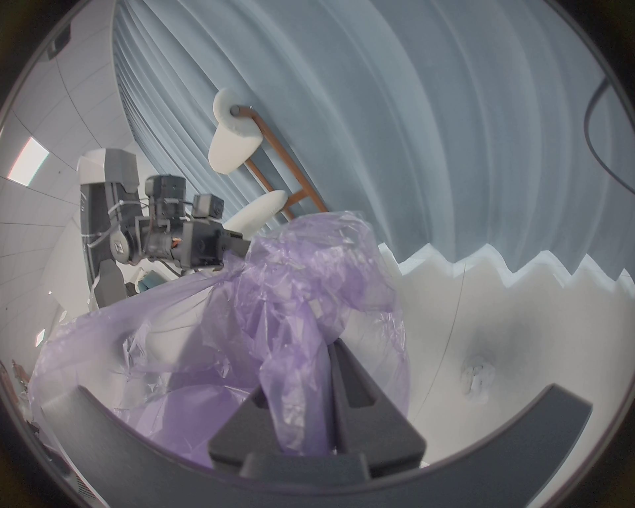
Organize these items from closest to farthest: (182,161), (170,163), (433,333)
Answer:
(433,333) < (182,161) < (170,163)

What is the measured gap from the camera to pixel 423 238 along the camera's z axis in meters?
0.548

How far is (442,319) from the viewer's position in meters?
0.404

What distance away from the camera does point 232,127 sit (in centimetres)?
33.0

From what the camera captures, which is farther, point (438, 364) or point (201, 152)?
point (201, 152)

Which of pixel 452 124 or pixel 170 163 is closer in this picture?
pixel 452 124

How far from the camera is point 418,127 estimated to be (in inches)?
10.97

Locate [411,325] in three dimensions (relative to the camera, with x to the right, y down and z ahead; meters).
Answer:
(0.284, 0.210, 0.447)

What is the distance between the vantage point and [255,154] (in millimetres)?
659

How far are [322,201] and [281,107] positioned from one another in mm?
340

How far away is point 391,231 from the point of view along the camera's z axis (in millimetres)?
508

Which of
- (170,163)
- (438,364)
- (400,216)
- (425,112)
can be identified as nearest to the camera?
(425,112)

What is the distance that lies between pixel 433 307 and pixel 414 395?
259mm

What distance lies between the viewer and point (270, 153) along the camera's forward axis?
61.7cm

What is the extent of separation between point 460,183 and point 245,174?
0.857 m

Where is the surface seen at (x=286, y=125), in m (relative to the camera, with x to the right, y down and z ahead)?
(-0.094, -0.399, 0.450)

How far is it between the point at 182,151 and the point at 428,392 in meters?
1.780

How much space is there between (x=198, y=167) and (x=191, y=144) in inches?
8.55

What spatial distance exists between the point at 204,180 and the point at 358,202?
1.210m

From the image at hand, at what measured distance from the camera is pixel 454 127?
0.775 feet

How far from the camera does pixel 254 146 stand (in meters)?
0.557

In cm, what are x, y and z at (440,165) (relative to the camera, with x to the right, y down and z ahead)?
(26.7, -19.2, 29.4)

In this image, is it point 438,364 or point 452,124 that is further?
point 438,364
